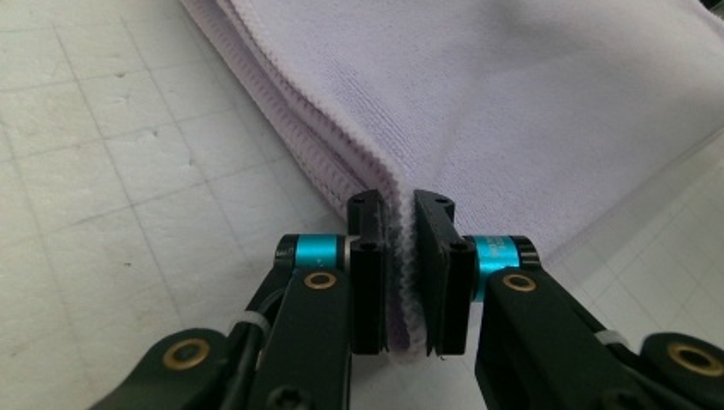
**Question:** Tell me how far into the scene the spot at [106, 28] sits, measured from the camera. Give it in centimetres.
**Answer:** 12.6 cm

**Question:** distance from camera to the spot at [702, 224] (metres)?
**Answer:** 0.180 m

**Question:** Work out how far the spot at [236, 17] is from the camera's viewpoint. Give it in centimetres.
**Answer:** 11.0 cm

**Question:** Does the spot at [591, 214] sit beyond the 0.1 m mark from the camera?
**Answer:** Yes

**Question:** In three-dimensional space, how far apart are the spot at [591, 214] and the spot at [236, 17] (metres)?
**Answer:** 0.156 m

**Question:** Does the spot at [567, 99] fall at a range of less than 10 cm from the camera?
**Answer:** No

